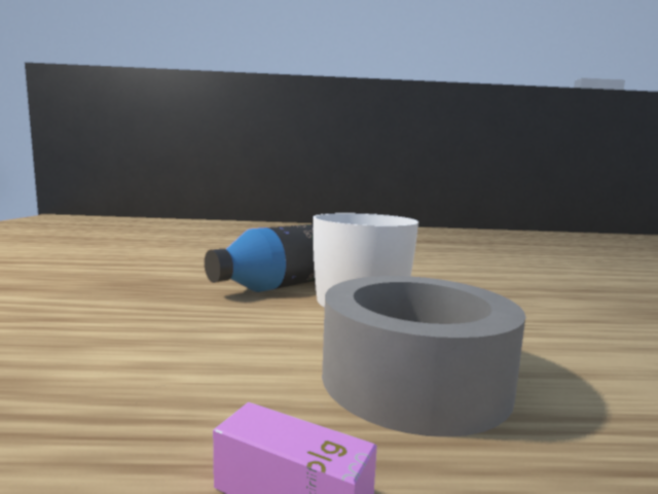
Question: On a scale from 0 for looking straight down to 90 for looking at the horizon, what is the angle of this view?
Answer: 80 degrees

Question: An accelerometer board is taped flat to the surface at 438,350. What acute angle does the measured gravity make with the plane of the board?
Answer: 0 degrees

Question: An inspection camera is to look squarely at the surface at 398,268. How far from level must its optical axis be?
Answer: 5 degrees

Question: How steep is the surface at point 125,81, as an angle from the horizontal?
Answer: 90 degrees

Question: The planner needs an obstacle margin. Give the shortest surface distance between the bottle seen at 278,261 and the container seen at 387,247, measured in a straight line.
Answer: 0.8 centimeters

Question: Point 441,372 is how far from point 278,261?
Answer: 22.1 centimeters

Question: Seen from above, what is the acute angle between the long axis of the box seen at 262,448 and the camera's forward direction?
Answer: 65 degrees

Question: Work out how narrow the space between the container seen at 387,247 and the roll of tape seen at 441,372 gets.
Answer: 4.7 centimeters

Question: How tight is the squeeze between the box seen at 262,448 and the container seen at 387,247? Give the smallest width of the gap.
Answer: 18.2 centimeters

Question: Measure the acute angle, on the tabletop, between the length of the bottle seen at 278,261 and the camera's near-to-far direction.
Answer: 46 degrees

